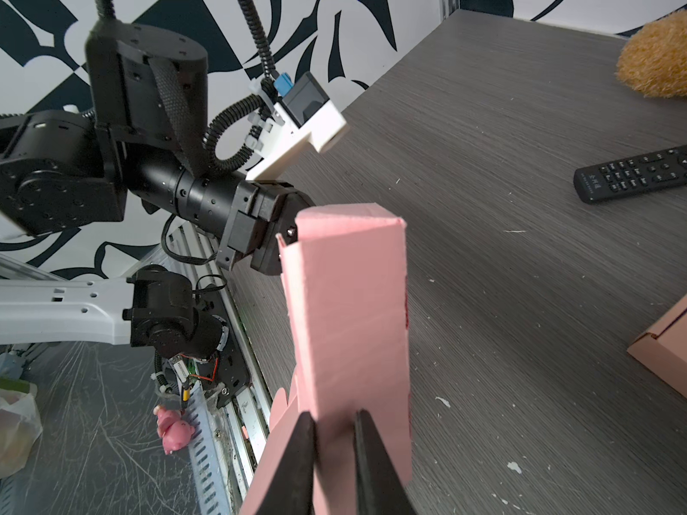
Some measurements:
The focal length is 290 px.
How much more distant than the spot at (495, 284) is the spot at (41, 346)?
0.273 m
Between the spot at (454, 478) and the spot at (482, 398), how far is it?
0.076 m
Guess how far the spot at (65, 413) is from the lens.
0.501 m
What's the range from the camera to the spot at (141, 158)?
0.229 m
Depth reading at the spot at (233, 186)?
0.233 m
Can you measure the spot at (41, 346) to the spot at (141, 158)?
0.696 m
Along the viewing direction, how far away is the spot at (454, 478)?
0.280 m
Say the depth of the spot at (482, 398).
0.301 m
